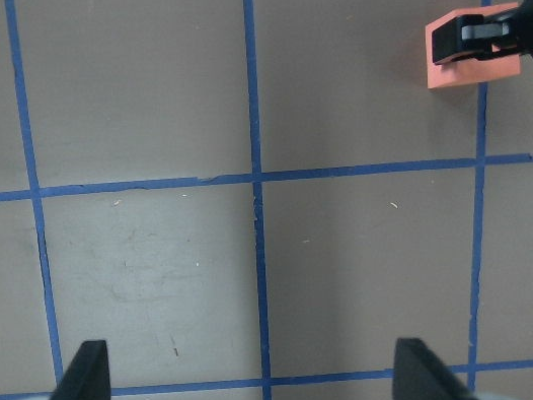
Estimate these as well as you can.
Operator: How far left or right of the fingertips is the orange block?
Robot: Maybe 0.209 meters to the right.
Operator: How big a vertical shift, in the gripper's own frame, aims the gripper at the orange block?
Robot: I'd say 0.125 meters up.
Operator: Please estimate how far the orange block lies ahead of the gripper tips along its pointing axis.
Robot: Looks like 0.309 meters.
